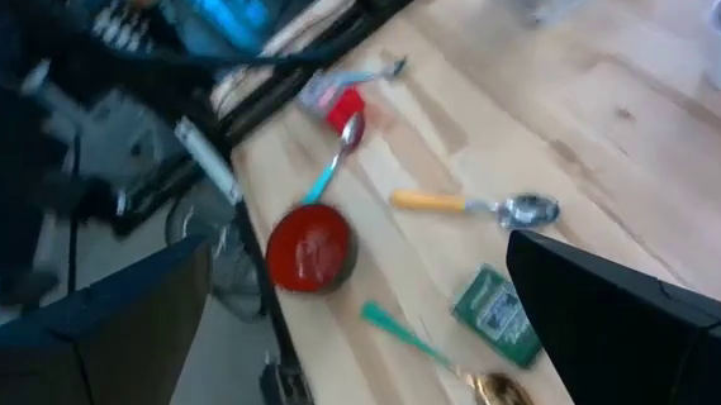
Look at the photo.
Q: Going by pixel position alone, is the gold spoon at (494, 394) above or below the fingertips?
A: below
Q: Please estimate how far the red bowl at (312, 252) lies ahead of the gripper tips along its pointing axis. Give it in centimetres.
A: ~34.5 centimeters
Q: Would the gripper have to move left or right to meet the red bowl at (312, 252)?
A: left
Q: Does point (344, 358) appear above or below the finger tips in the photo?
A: below
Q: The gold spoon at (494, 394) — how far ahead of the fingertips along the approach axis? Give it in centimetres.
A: ~17.5 centimeters
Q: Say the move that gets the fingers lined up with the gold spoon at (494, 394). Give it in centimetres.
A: 13.3 centimeters to the right and 24.1 centimeters down
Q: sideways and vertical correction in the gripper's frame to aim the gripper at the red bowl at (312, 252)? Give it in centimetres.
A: 3.3 centimeters to the left and 19.8 centimeters down
